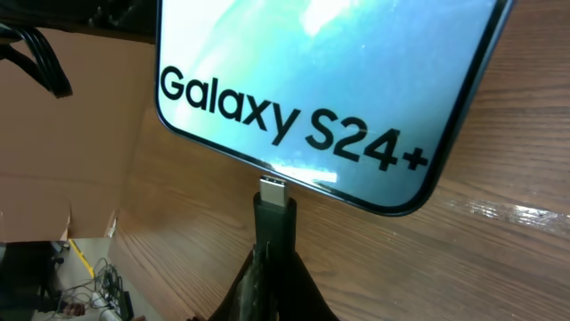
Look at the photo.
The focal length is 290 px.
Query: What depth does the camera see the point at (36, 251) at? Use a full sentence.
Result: As far as I can tell, the point at (36, 251) is 2.899 m from the camera.
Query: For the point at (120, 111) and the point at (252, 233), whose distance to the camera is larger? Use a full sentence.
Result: Between the point at (120, 111) and the point at (252, 233), the one lying at greater depth is the point at (120, 111).
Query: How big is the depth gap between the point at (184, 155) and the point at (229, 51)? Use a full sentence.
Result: Seen from the camera, the point at (184, 155) lies further off than the point at (229, 51) by about 0.576 m.
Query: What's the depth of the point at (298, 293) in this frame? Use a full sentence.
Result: The image puts the point at (298, 293) at a depth of 0.065 m.
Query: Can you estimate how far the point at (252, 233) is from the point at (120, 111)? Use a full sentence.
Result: As the crow flies, the point at (120, 111) to the point at (252, 233) is 0.491 m.
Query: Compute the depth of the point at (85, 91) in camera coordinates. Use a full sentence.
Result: The distance between the lens and the point at (85, 91) is 0.657 m.
